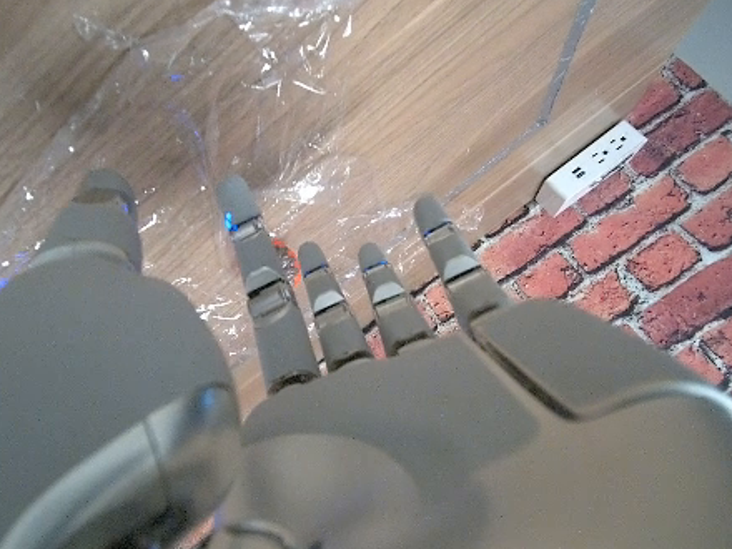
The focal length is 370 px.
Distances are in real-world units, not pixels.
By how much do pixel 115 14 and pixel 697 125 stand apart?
849 millimetres

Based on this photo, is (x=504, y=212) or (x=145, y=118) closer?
(x=145, y=118)

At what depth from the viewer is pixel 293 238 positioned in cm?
29.4

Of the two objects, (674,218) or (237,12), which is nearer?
(237,12)

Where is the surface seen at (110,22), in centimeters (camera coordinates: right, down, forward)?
(-8.8, -8.0, 11.7)

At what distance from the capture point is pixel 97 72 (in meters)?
0.124

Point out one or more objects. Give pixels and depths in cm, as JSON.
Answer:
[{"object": "wrap", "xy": [205, 69], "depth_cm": 15.0}]

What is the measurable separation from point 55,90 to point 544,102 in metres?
0.409

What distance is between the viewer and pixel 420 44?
0.222 metres

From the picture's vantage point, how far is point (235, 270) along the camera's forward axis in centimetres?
28.0

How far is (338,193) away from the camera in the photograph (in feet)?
0.954

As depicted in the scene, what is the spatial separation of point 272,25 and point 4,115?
0.107 m

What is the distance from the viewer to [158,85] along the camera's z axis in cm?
14.3

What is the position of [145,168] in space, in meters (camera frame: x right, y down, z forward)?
(-0.107, -0.047, 0.166)

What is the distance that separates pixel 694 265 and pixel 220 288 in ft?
2.314

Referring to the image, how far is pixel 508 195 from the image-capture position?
58.2 cm

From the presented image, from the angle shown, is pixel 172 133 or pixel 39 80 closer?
pixel 39 80

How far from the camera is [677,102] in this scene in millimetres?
699
